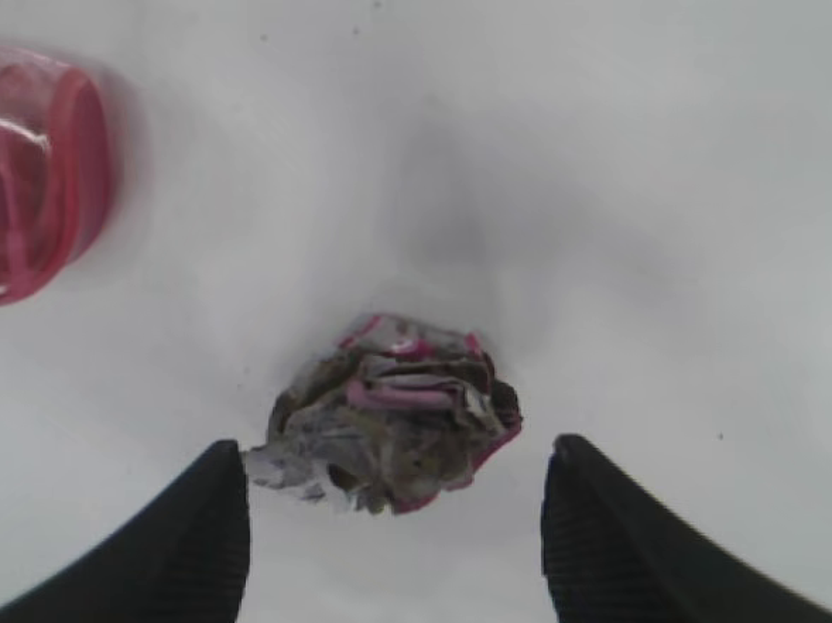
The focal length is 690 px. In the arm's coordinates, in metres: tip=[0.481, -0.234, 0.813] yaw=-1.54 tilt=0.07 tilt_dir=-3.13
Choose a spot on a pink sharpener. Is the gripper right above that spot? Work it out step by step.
Pink sharpener: at (16, 171)
Going straight down, the gripper lands at: (391, 457)
Error right in the picture ~ -0.058 m
Error up in the picture ~ 0.047 m
Picture right, in the arm's axes = (cos(yaw), sin(yaw)) = (cos(-1.54), sin(-1.54)) = (0.031, -1.000)
Picture up, in the arm's axes = (-sin(yaw), cos(yaw)) = (1.000, 0.031)
Move = error right * picture right + error up * picture up = -0.058 * (0.031, -1.000) + 0.047 * (1.000, 0.031) = (0.045, 0.059) m
Goal = tip + move = (0.481, -0.234) + (0.045, 0.059) = (0.526, -0.175) m
Distance to move = sqrt(0.045**2 + 0.059**2) = 0.074 m
Lined up (within 0.02 m)? 0.074 >= 0.02, so no
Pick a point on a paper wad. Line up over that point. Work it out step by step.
Paper wad: at (386, 411)
Going straight down, the gripper lands at: (391, 457)
Error right in the picture ~ -0.001 m
Error up in the picture ~ 0.005 m
Picture right, in the arm's axes = (cos(yaw), sin(yaw)) = (cos(-1.54), sin(-1.54)) = (0.031, -1.000)
Picture up, in the arm's axes = (-sin(yaw), cos(yaw)) = (1.000, 0.031)
Move = error right * picture right + error up * picture up = -0.001 * (0.031, -1.000) + 0.005 * (1.000, 0.031) = (0.005, 0.001) m
Goal = tip + move = (0.481, -0.234) + (0.005, 0.001) = (0.486, -0.233) m
Distance to move = sqrt(0.005**2 + 0.001**2) = 0.005 m
Lined up before moving (within 0.02 m)? 0.005 < 0.02, so yes
